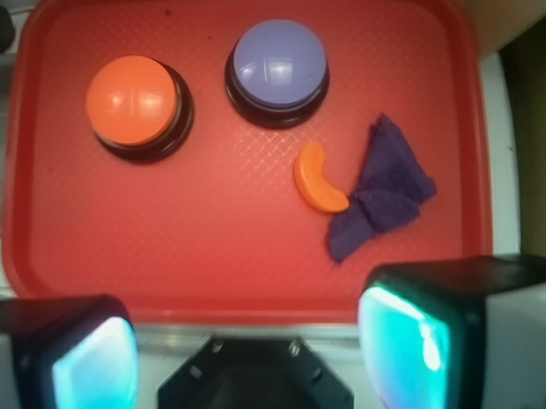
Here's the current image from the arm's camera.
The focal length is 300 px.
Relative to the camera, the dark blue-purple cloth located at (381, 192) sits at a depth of 24 cm.
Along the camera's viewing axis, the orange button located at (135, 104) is 22 cm out.
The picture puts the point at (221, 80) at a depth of 26 cm.
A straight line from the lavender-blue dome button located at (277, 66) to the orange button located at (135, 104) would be 11 cm long.
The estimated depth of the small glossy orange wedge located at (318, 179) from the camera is 24 cm.
